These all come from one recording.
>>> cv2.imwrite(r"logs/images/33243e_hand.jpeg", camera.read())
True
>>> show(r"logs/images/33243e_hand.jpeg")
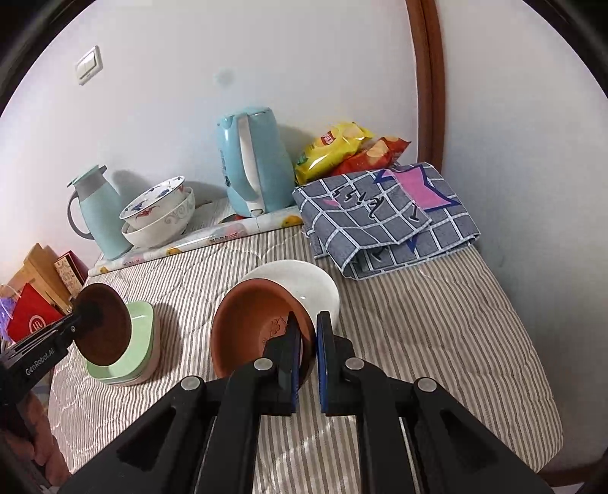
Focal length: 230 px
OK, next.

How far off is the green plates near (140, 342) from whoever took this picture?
Estimated at 27.5 cm.
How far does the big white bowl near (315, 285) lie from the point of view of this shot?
The big white bowl near (315, 285) sits about 26.8 cm away.
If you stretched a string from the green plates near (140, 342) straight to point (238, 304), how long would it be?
About 28.5 cm.
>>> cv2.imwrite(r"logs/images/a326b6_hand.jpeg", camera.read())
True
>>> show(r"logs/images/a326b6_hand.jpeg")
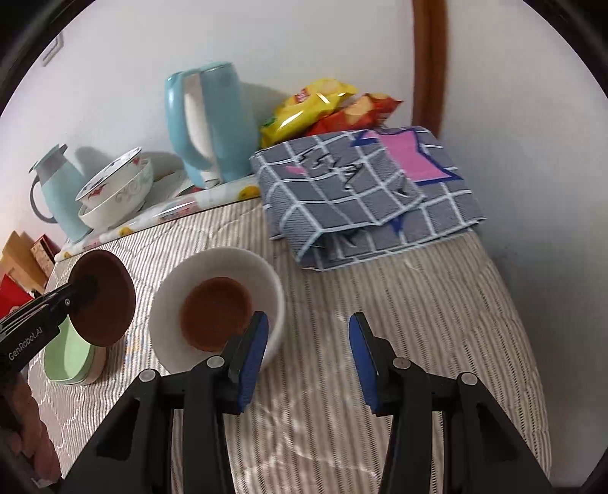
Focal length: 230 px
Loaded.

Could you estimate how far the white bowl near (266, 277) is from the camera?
It's roughly 19.0 cm from the lens.
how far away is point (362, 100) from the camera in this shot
Estimated at 28.3 cm.
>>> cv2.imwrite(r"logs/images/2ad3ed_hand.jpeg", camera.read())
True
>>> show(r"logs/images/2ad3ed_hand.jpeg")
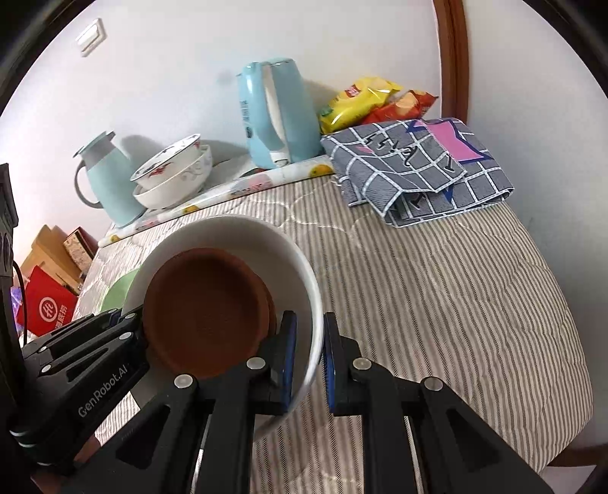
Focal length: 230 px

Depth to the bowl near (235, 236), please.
That's 13.0 cm.
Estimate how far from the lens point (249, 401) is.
Point (249, 401) sits about 6.2 cm away.
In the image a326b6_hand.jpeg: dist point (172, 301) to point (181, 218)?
Estimated: 20.4 cm.
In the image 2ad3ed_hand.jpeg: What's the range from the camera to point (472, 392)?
Maybe 15.3 cm.
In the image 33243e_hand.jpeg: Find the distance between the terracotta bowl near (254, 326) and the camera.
The terracotta bowl near (254, 326) sits about 13.1 cm away.
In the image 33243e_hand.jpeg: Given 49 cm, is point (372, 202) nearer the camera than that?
Yep.
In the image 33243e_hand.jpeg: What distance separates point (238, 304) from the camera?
12.7 cm from the camera.
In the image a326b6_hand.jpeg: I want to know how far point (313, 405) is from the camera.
About 17.1 cm from the camera.
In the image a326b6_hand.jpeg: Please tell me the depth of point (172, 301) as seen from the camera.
19.0 cm or so.
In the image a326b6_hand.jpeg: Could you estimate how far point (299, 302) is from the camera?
That's 23.2 cm.
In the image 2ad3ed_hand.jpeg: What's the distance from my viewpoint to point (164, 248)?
12.6 cm.
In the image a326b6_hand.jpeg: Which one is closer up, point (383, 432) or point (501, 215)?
Closer: point (383, 432)
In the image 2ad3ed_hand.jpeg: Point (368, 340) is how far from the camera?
The camera is 21.3 cm from point (368, 340).
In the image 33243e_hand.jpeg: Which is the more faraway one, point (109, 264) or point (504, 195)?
Point (109, 264) is farther.
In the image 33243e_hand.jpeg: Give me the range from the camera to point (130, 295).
I'd estimate 36.8 cm.
